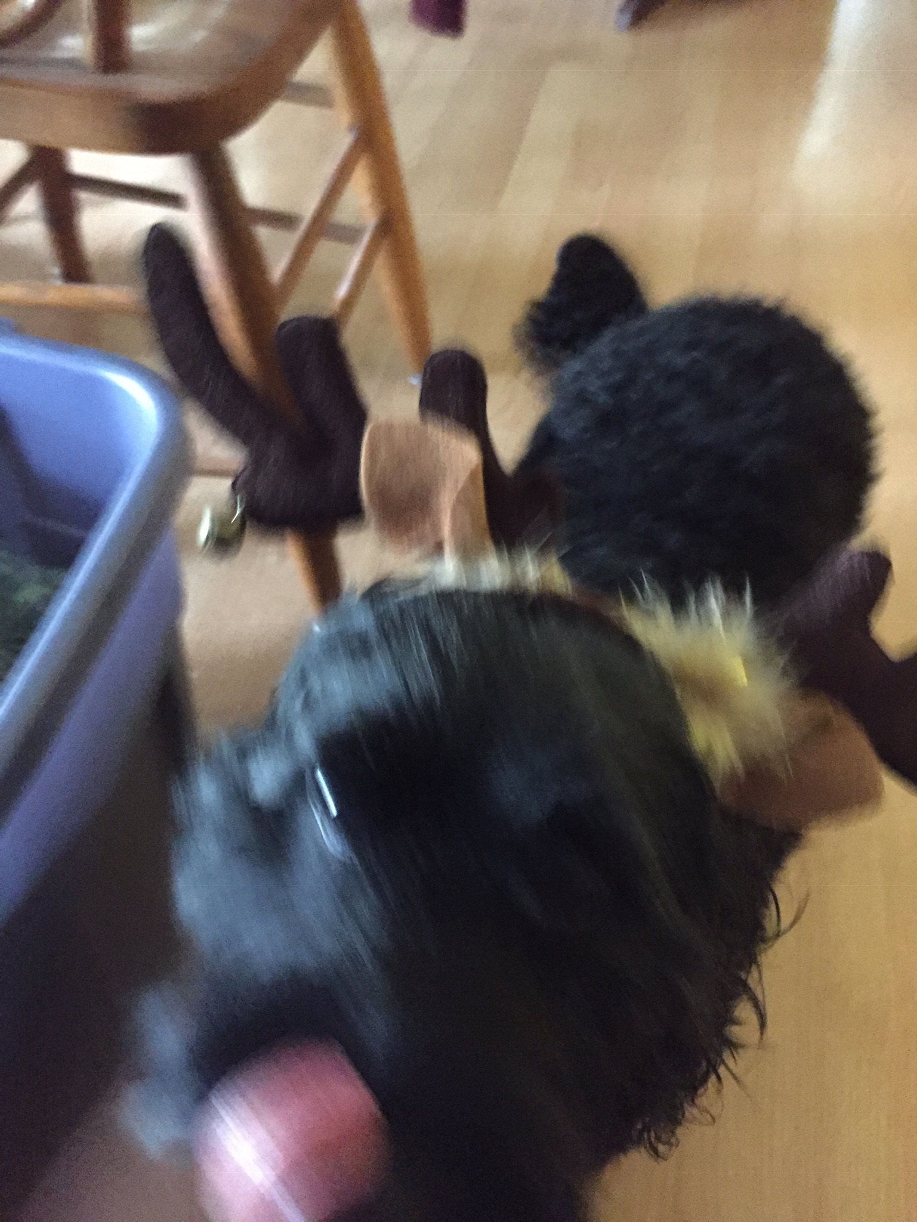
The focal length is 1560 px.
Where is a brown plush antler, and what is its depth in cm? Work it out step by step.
Location: (261, 428)
Edge pixels: (145, 242), (354, 516)
Apparent size = sqrt((354 - 145)**2 + (516 - 242)**2) = 345 px
True size ~ 16.4 cm
Depth = focal length * true size / apparent size = 1560 * 16.4 / 345 = 74.2 cm
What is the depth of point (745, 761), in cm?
67.9
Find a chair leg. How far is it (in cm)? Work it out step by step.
Location: (247, 322)
Edge pixels: (200, 154), (328, 602)
Apparent size = sqrt((328 - 200)**2 + (602 - 154)**2) = 466 px
True size ~ 33.2 cm
Depth = focal length * true size / apparent size = 1560 * 33.2 / 466 = 111.1 cm
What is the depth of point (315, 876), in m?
0.588
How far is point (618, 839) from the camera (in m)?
0.596
